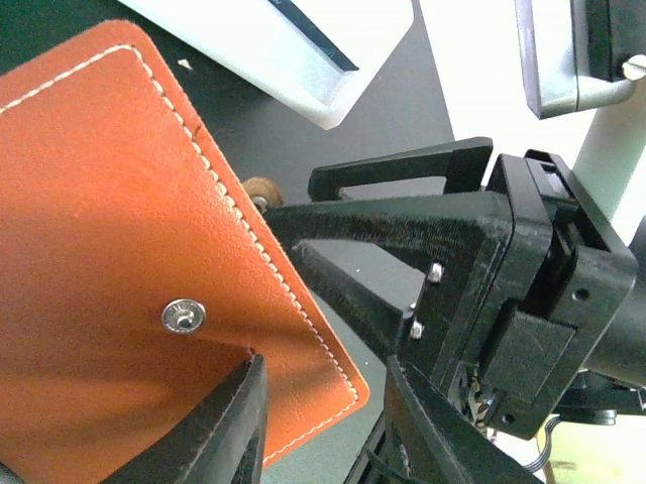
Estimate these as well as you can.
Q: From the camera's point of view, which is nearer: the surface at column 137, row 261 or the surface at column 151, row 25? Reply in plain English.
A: The closer one is the surface at column 137, row 261.
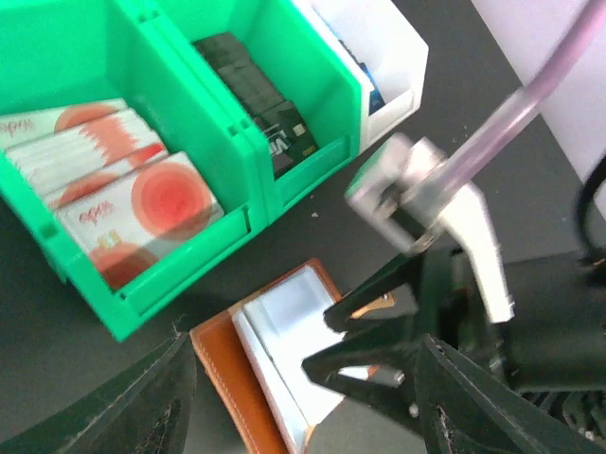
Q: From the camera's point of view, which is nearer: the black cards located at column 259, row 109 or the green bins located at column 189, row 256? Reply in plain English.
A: The closer one is the green bins.
